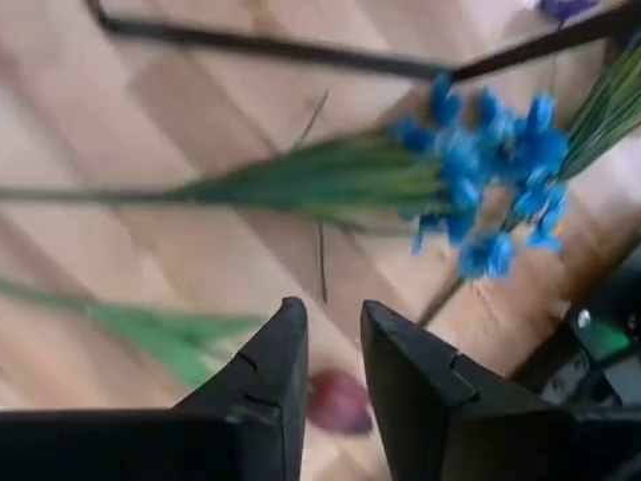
Operator: Between the spot at pixel (207, 60) and the spot at pixel (234, 166), how far is it?
A: 127mm
B: 58mm
Robot: B: 58mm
Operator: Between the spot at pixel (363, 167) and the spot at pixel (299, 118), how far is it?
A: 78mm
B: 127mm
C: 48mm
D: 29mm
Robot: C: 48mm
Operator: Between the spot at pixel (464, 56) and the spot at pixel (138, 348), how far is it?
A: 262mm
B: 520mm
Robot: A: 262mm
Operator: What depth does the camera see the spot at pixel (464, 56) at?
A: 270mm
B: 59mm
C: 126mm
D: 27mm
Robot: A: 270mm
Operator: How far away does the spot at pixel (299, 118) sit from the point where this was shot?
A: 248mm
B: 496mm
Robot: A: 248mm
Operator: What distance is the spot at pixel (51, 162) from the camera at?
A: 408mm
B: 771mm
C: 1456mm
D: 216mm
Robot: D: 216mm
Operator: Work out how far the spot at pixel (207, 60) is from the camera's viewpoint.
A: 715mm
B: 335mm
C: 230mm
D: 490mm
Robot: C: 230mm
